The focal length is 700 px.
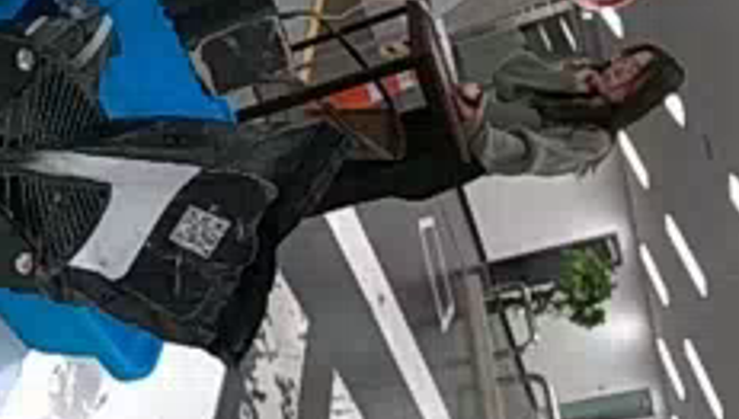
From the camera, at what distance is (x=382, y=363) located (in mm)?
4098

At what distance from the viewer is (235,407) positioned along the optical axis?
227.6cm

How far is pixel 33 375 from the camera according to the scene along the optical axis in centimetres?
42.5

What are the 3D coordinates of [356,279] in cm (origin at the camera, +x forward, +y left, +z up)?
(411.1, 8.6, -40.6)

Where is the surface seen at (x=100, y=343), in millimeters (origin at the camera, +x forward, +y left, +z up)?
(388, 152, -76)

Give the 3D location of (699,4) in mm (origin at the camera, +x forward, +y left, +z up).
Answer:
(4646, -2178, 1367)

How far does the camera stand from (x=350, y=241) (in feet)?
13.63

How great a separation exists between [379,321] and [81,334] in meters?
3.97

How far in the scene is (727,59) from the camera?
4527mm

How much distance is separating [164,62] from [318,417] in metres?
2.56

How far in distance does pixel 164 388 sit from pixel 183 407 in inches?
1.27

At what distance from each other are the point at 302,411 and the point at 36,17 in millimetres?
2537

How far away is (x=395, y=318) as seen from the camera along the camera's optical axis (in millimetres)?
4604

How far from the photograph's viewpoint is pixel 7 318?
0.40 m

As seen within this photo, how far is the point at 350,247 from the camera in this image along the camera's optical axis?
412.6cm

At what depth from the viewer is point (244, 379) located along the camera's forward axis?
239.5 centimetres
